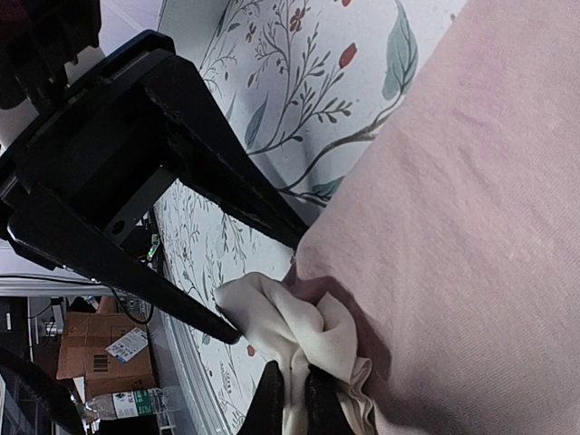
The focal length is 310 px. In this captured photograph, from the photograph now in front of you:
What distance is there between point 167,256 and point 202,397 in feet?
0.685

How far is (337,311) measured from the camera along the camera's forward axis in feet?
0.270

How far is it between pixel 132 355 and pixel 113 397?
14.6 centimetres

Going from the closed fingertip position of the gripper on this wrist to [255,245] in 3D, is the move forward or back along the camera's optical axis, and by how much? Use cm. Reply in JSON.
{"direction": "forward", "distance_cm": 5.8}

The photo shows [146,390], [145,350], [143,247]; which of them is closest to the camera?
[143,247]

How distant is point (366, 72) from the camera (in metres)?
0.085

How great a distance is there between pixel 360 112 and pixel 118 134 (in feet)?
0.273

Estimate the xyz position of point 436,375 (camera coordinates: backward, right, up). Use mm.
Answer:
(-56, 32, -35)

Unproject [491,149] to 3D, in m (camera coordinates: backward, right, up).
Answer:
(-0.050, 0.039, 0.013)

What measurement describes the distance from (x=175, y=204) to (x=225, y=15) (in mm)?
217

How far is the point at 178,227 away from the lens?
0.326m

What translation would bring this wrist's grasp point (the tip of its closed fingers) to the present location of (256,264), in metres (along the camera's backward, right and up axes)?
(-0.056, -0.019, 0.028)

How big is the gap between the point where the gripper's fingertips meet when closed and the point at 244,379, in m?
0.092

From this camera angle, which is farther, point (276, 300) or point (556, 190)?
point (276, 300)

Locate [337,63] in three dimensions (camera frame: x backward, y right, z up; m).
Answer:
(-0.097, 0.016, 0.052)

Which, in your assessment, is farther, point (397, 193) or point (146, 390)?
point (146, 390)

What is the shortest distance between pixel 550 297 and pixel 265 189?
84mm

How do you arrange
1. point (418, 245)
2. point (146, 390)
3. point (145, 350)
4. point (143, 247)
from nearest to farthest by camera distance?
point (418, 245) → point (143, 247) → point (146, 390) → point (145, 350)

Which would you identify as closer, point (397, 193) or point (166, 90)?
point (397, 193)

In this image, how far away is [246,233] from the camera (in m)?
0.161

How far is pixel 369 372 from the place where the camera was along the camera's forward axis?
7.3 cm

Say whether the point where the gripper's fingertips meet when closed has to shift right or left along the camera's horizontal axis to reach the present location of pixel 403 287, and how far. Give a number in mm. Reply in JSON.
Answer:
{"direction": "right", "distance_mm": 25}

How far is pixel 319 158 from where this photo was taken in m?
0.107

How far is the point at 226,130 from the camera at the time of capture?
0.321 feet

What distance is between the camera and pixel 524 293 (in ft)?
0.140

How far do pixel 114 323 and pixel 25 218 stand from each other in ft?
2.958

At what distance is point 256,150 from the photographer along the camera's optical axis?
15.1 centimetres
